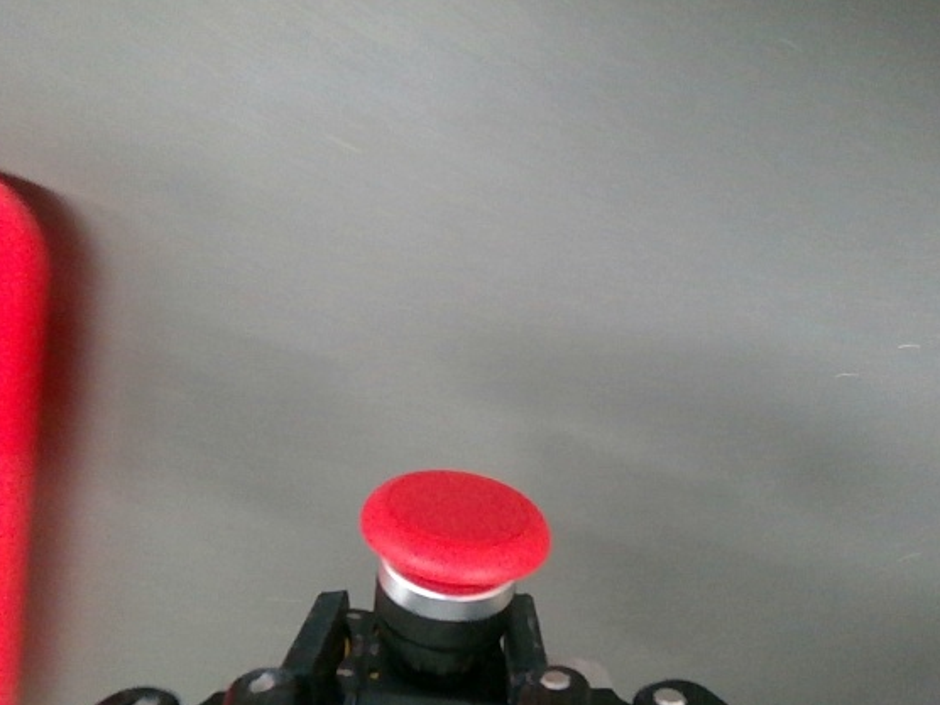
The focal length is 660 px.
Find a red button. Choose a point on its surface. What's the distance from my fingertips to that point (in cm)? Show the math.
Where the fingertips would meet: pixel (427, 659), depth: about 16.4 cm
Red button: pixel (457, 531), depth: about 12.3 cm
Ahead = object depth - fingertip depth = 12.3 - 16.4 = -4.1 cm
Right of the fingertips: about 0.8 cm
Down from the fingertips: about -4.0 cm
Straight-line distance = sqrt(ahead^2 + right^2 + down^2) = sqrt((-4.1)^2 + 0.8^2 + (-4.0)^2) = 5.8 cm
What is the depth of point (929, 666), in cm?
30.0
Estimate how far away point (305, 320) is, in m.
0.290
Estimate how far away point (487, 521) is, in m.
0.127
